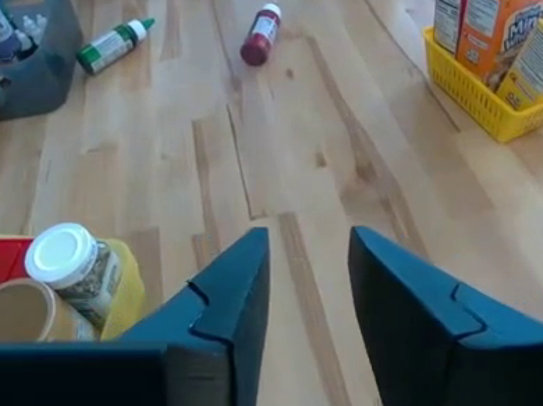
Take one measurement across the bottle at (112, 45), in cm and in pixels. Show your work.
Real span ≈ 12.2 cm
Edges: (81, 66), (153, 18)
Apparent span = √((153 - 81)² + (66 - 18)²) = 87 px
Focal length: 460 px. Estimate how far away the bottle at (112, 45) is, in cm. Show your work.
Distance from the camera = focal length × real span / apparent span = 460 × 12.2 / 87 = 64.5 cm
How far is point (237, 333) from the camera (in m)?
0.062
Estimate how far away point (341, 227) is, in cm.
41.5
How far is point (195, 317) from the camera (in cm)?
6.4
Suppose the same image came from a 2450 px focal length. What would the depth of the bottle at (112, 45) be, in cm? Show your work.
Distance from the camera = focal length × real span / apparent span = 2450 × 12.2 / 87 = 343.6 cm
